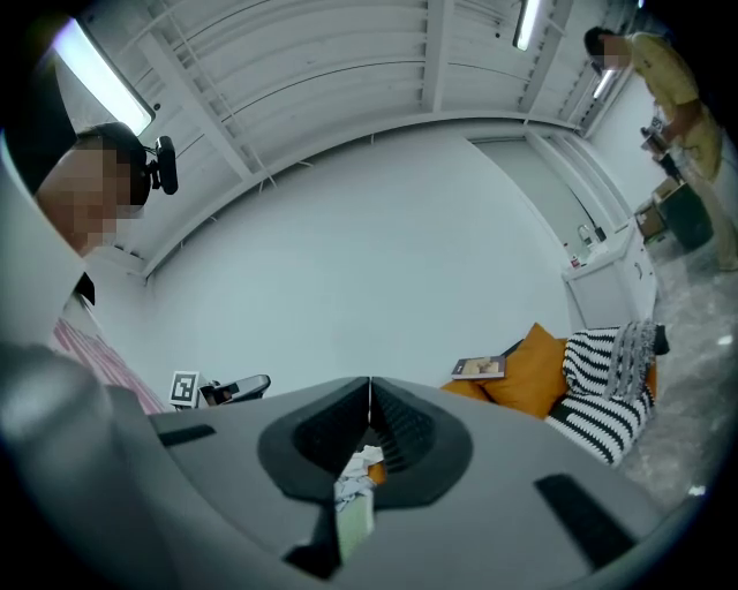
Between the book at (477, 370) and point (368, 249), the one more in the foreground is the book at (477, 370).
Seen from the camera, point (322, 137) lies at a depth of 1108 millimeters.
The z-distance from the camera to point (272, 303) is 980 millimeters.
The distance from the camera to point (217, 375) is 895 millimeters.
In the comparison between point (370, 196) and point (522, 295), the closer to the camera is point (522, 295).
Point (363, 207) is at a depth of 1090 millimeters.
